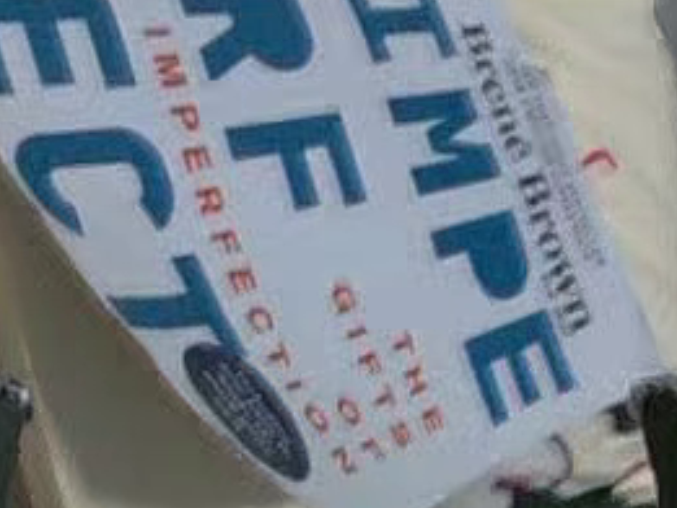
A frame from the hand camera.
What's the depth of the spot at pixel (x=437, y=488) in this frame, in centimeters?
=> 26.3 centimeters.
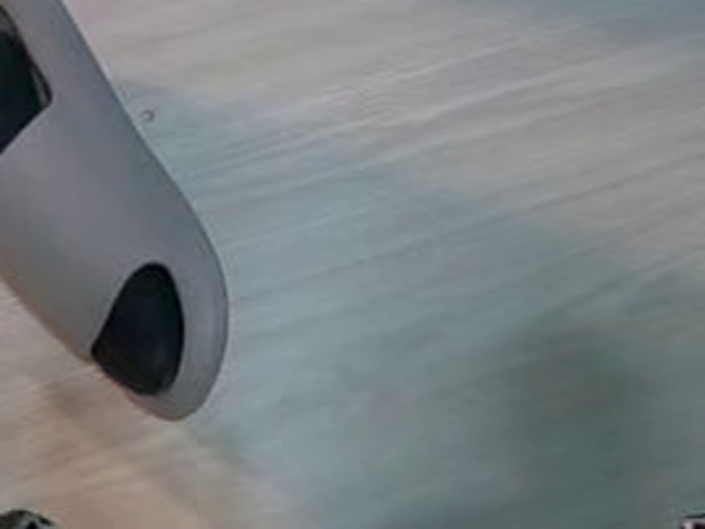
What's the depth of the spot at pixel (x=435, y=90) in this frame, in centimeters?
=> 68.2 centimeters.
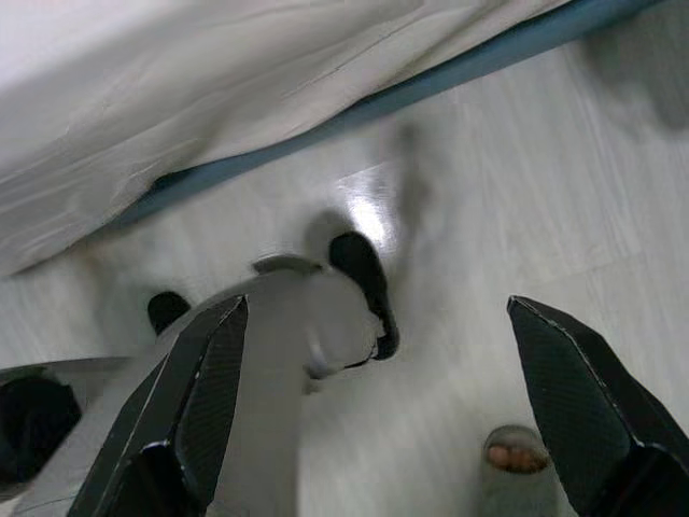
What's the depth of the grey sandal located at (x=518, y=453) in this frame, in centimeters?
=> 60.9 centimeters.
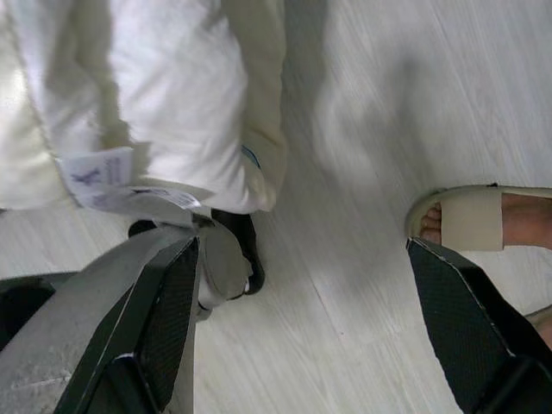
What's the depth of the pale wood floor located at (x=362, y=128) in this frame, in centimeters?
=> 54.0 centimeters.
